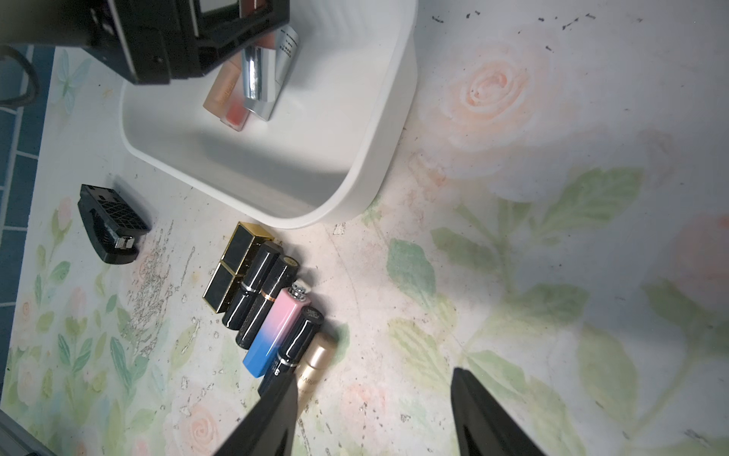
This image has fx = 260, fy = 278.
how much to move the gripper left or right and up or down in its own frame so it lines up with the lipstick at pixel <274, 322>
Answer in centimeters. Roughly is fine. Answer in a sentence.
It's 7 cm to the left and 6 cm down in the gripper's frame.
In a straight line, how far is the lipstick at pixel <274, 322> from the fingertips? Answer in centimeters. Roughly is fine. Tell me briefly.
Estimated at 13 cm.
